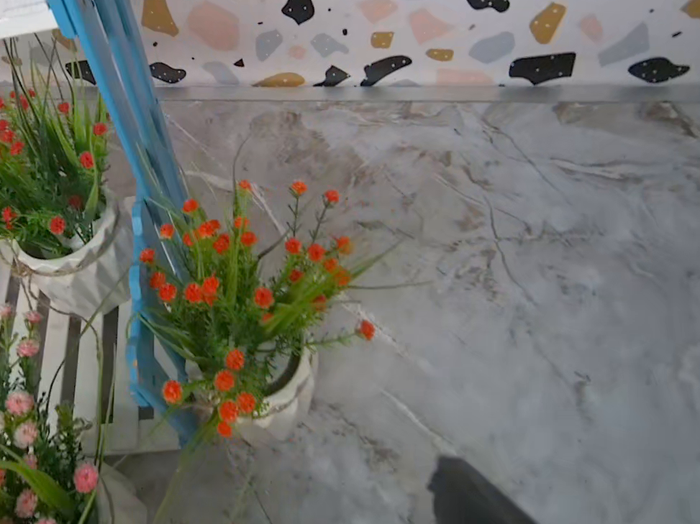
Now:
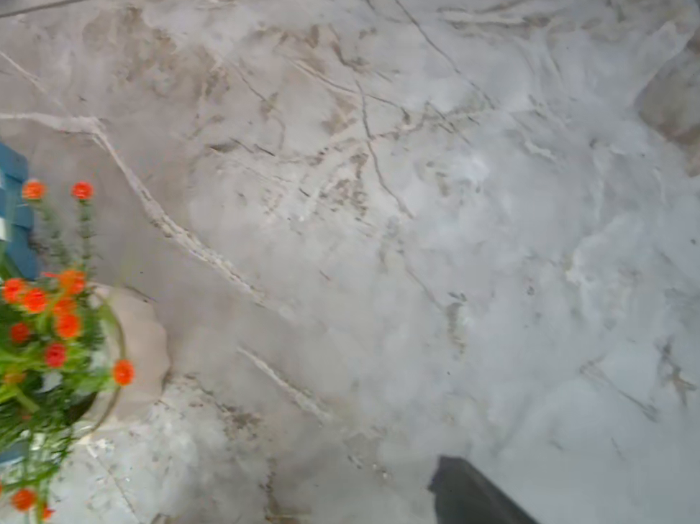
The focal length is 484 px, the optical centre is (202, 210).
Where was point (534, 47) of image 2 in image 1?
[631, 197]
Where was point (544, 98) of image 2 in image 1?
[643, 234]
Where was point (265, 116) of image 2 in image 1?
[405, 208]
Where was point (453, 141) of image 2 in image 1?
[569, 254]
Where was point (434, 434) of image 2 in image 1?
[569, 494]
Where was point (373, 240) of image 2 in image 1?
[503, 319]
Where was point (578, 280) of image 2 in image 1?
[689, 380]
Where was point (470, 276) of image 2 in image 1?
[592, 361]
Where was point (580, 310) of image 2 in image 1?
[694, 405]
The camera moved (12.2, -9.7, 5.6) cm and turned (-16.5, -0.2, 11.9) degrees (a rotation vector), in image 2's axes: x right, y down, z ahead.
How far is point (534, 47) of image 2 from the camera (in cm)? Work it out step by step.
Same point in image 1: (631, 197)
Lens distortion: small, but non-square pixels can throw off triangulation
Depth by eye ≈ 31.8 cm
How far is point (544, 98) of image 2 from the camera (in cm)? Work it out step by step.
Same point in image 1: (643, 234)
Lens distortion: small
With the camera's turn undone = (643, 234) rotated by (16.5, 0.2, -11.9) degrees = (651, -6)
Disparity in x = 651 - 544 = 107 px
Pixels from centre = 651 - 202 = 449 px
Depth = (focal length * move right - pixels from centre * move ahead) / disparity = (484 * 12.2 - 449 * 5.6) / 107 = (5904.8 - 2514.4) / 107 = 3390.4 / 107 = 31.7 cm
